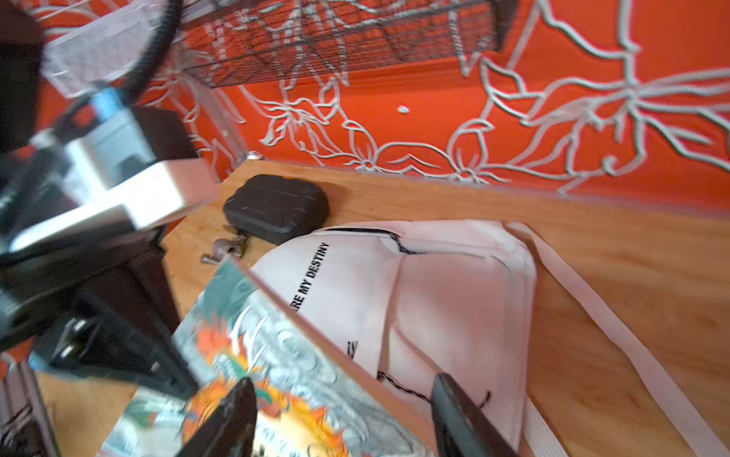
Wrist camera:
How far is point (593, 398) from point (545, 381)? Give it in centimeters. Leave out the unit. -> 4.2
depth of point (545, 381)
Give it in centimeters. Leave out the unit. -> 33.5
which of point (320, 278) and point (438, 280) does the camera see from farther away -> point (320, 278)
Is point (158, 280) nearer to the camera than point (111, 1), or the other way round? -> point (158, 280)
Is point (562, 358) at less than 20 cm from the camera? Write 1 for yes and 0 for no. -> 0
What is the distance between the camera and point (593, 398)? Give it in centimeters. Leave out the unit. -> 31.5
